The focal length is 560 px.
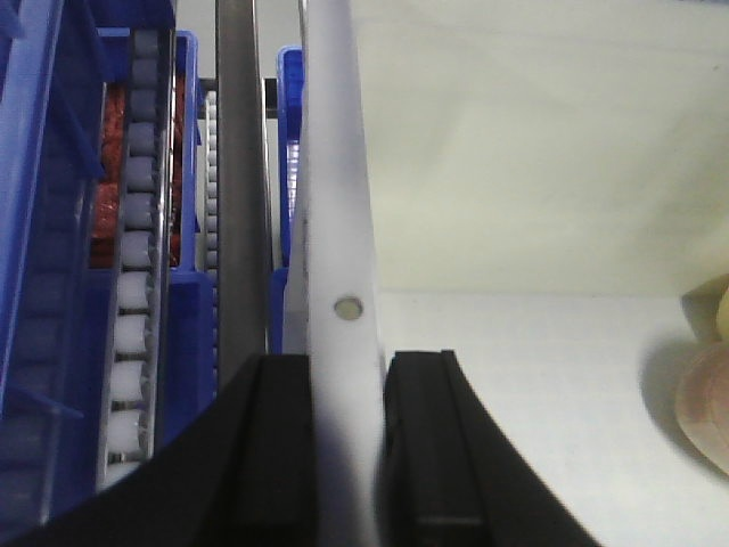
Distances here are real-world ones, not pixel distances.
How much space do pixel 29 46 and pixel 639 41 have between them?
1.059 ft

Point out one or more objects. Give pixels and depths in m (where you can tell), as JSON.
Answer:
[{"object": "box walls", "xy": [191, 331]}, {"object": "metal rail", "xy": [242, 194], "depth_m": 0.460}]

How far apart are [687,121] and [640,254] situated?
10.7 cm

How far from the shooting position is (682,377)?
335 millimetres

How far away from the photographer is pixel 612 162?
0.914 feet

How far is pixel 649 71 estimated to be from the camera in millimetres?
237

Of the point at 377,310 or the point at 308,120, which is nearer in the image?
the point at 377,310

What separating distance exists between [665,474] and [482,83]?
25.3 centimetres

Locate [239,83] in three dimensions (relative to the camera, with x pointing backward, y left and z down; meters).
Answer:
(-0.516, 0.102, -0.152)

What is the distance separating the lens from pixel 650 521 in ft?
1.034

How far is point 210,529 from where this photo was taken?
2.62 inches

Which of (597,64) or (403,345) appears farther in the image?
(403,345)

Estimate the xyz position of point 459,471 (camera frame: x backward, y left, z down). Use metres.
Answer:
(-0.078, -0.015, 0.031)

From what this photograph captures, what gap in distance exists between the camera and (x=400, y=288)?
367 millimetres

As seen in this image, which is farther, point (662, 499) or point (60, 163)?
point (60, 163)

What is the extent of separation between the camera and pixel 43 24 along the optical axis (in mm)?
340

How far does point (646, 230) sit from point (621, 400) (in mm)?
107

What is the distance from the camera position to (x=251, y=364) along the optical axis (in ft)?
0.342
